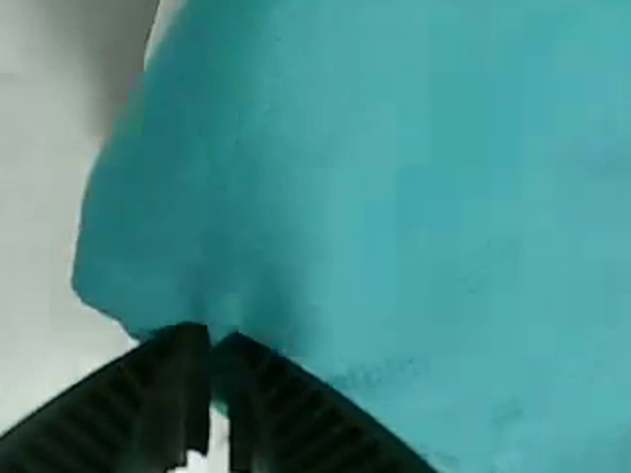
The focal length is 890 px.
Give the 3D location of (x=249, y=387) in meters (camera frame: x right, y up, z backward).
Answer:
(-0.009, -0.020, -0.119)

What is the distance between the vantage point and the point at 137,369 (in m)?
0.119

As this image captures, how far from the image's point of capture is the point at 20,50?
0.627ft

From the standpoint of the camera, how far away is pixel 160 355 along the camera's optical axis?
4.88 inches

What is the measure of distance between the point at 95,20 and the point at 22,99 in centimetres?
2.4

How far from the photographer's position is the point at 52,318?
21.2 cm

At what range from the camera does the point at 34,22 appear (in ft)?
0.622

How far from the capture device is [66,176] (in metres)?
0.201

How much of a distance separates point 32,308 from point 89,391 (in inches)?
4.16

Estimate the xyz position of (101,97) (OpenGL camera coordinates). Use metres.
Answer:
(-0.048, 0.031, -0.195)

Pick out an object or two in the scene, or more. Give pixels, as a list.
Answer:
- teal shirt (535,115)

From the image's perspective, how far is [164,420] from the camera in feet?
0.377

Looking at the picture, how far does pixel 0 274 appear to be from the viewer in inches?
8.17
